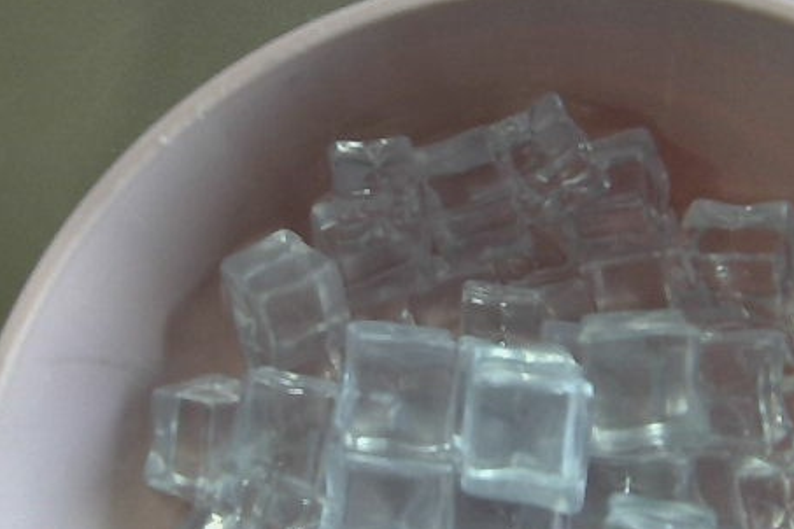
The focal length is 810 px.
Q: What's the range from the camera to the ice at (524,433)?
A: 0.147 m
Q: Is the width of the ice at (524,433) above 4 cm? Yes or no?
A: no
